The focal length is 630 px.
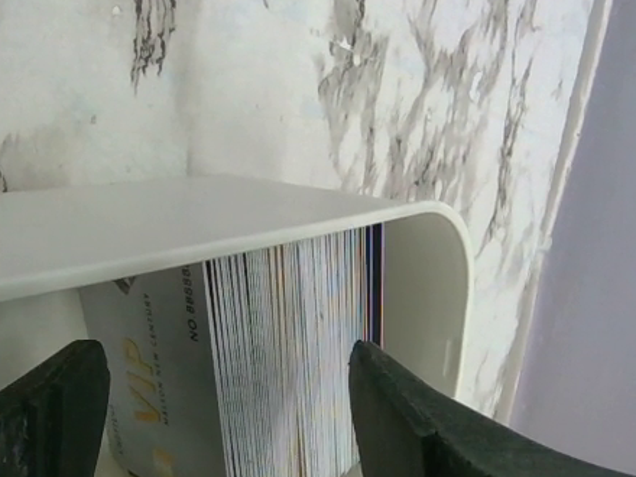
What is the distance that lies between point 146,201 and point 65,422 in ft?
0.18

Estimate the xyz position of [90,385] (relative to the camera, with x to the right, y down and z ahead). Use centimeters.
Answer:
(-4.9, 3.1, 12.9)

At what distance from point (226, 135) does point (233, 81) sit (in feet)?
0.06

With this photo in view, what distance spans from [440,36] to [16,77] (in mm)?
200

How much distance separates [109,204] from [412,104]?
0.18 meters

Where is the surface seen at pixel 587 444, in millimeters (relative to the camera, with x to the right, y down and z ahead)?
(185, 143, 447)

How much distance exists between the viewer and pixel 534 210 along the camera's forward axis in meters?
0.42

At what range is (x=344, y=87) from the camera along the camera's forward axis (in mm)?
249

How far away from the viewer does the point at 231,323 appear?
0.465ft

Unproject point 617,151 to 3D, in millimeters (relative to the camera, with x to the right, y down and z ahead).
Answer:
(201, -58, 451)

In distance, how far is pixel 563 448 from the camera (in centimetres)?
45.8

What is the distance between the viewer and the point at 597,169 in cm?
45.8

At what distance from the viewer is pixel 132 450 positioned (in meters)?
0.18

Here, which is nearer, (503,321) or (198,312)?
(198,312)

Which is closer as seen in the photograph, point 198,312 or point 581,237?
point 198,312

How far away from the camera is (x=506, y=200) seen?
1.259 feet

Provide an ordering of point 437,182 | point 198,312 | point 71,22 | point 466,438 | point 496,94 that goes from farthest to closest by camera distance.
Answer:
point 496,94 → point 437,182 → point 71,22 → point 198,312 → point 466,438

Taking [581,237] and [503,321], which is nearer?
[503,321]

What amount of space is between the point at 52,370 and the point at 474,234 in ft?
0.92

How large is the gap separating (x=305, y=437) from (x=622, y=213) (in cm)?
35.0

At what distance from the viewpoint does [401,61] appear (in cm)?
27.5

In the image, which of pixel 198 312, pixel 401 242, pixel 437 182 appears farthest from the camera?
pixel 437 182

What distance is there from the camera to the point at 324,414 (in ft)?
0.58
